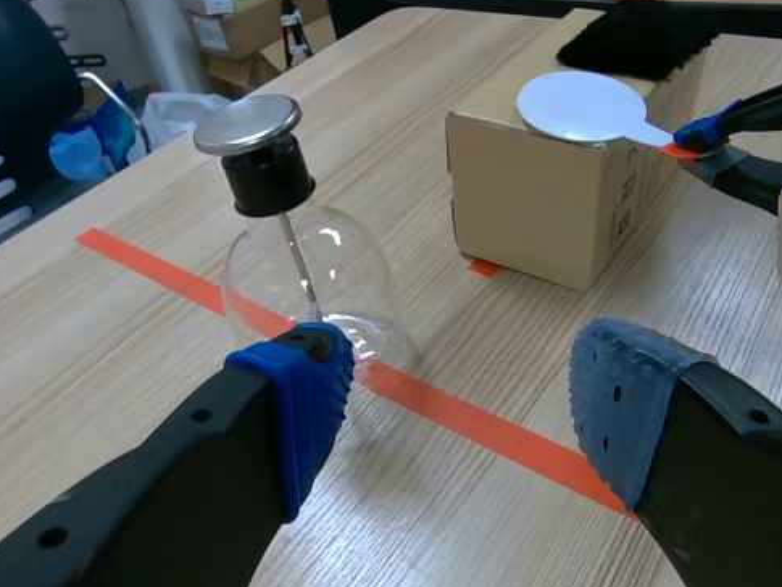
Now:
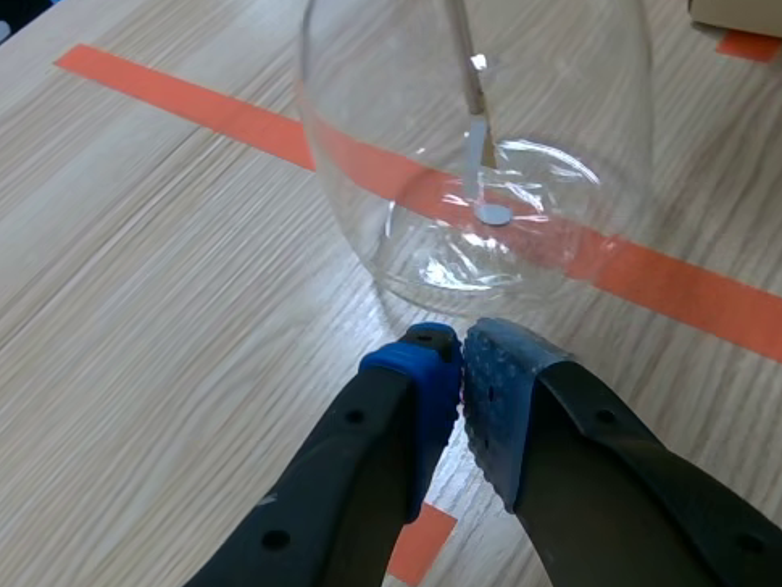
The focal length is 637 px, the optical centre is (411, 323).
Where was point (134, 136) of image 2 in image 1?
[126, 292]
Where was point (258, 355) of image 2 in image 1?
hidden
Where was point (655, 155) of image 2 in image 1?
[422, 324]
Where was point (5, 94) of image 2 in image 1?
[39, 257]
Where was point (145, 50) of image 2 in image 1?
[138, 236]
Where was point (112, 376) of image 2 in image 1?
[101, 433]
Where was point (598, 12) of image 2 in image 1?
[409, 241]
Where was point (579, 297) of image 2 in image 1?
[366, 397]
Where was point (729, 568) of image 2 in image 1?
on the gripper
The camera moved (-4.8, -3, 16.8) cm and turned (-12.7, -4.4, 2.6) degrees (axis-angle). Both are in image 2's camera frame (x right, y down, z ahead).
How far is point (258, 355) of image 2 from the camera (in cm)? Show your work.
Same point in image 1: hidden, so can't triangulate
Depth by eye ~ 20.5 cm
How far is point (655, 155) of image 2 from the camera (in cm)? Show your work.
Same point in image 1: (422, 324)
Lens distortion: small
Corrected for the turn = (422, 324) rotated by (12.7, 4.4, -2.6) degrees = (469, 179)
Shift in x = 469 - 655 = -186 px
Pixels from centre = 469 - 411 = 58 px
Depth = (focal length * move right - pixels from centre * move ahead) / shift = (637 * (-4.8) - 58 * 16.8) / (-186) = (-3057.6 - 974.4) / (-186) = -4032 / (-186) = 21.7 cm
